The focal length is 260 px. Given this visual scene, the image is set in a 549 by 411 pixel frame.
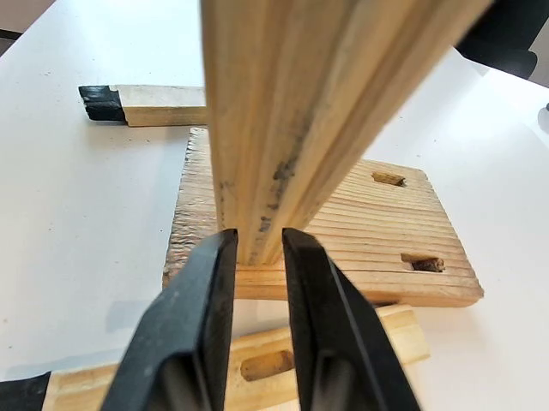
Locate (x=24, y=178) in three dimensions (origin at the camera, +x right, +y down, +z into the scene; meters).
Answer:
(-0.168, -0.029, 0.177)

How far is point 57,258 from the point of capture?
154mm

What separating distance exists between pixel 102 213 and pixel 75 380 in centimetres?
10.3

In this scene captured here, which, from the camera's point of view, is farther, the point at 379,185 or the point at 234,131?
the point at 379,185

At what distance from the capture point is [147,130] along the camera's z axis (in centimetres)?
22.9

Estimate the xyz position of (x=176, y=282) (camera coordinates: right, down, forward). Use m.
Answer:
(-0.024, 0.016, 0.067)

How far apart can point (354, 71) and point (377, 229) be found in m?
0.161

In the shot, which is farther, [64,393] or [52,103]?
[52,103]

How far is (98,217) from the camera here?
0.571 ft

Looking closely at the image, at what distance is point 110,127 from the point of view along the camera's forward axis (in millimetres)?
221

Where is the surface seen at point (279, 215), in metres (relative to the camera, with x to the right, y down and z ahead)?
(0.003, -0.002, 0.097)

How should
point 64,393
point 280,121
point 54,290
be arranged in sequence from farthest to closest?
point 54,290, point 64,393, point 280,121

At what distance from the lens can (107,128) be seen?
8.64 inches

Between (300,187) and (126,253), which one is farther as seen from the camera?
(126,253)

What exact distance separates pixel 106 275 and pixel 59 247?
1.35 inches

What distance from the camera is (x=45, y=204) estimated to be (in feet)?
0.559

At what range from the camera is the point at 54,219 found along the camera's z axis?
0.546ft

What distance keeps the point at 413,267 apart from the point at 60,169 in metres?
0.264

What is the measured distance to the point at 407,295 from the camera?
17.3 cm

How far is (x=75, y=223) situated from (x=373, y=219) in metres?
0.208

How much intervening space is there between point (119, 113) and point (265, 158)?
0.205 metres

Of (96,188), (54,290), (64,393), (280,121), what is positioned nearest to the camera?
(280,121)

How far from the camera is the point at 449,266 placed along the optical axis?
0.192 meters
